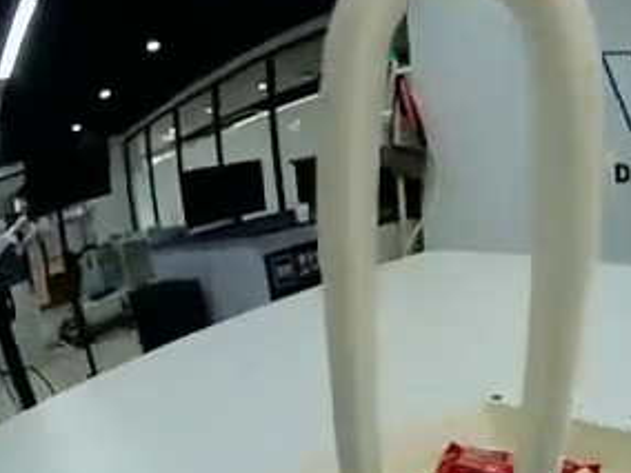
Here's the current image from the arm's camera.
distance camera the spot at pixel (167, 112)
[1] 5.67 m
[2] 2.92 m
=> [1] 5.67 m
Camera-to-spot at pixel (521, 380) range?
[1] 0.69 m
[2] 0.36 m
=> [2] 0.36 m
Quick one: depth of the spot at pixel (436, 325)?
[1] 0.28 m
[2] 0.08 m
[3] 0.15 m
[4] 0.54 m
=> [4] 0.54 m
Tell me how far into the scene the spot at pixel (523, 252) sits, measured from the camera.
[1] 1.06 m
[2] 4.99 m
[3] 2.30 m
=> [3] 2.30 m
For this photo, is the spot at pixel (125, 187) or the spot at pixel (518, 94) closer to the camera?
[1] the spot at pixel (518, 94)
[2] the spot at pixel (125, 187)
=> [1] the spot at pixel (518, 94)
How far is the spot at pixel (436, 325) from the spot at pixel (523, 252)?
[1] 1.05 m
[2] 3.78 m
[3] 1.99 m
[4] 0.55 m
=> [3] 1.99 m
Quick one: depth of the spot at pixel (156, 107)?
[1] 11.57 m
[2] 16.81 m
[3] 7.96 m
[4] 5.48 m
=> [4] 5.48 m
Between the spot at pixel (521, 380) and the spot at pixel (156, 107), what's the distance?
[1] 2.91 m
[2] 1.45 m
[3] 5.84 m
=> [3] 5.84 m
